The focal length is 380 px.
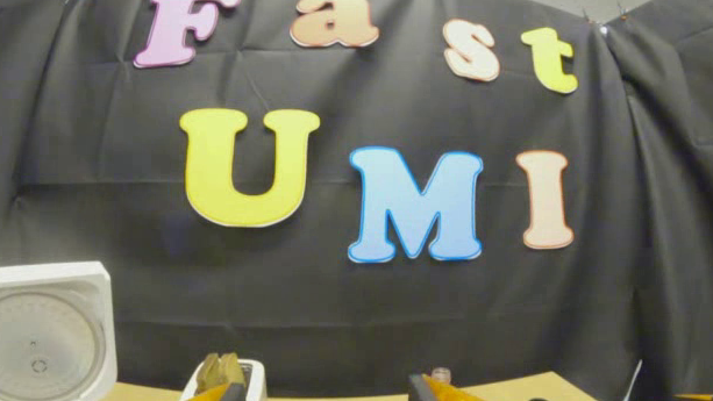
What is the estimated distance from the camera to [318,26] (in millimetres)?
952

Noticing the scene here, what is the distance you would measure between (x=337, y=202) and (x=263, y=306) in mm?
352

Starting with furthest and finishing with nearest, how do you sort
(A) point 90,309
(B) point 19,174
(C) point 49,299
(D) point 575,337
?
1. (D) point 575,337
2. (B) point 19,174
3. (A) point 90,309
4. (C) point 49,299

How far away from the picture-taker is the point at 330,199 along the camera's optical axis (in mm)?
920

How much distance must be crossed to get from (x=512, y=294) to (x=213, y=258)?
81.7 cm

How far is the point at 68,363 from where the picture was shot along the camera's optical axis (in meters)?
0.366

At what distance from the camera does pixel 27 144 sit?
75.7 cm

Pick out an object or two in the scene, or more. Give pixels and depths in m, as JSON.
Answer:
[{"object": "rice cooker", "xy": [41, 360], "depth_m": 0.328}]

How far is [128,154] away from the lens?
0.832 m

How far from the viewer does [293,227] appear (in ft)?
2.956

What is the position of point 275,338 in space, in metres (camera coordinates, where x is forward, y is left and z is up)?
(0.873, 0.204, -0.403)

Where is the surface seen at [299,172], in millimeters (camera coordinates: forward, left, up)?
(909, 140, 79)

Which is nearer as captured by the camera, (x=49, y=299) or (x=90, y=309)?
(x=49, y=299)

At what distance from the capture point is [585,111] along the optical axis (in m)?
0.999

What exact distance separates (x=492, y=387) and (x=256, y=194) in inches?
34.41

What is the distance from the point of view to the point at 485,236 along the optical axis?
96.1cm

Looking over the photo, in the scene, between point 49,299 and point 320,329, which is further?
point 320,329

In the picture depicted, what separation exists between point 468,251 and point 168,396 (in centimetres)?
91.1
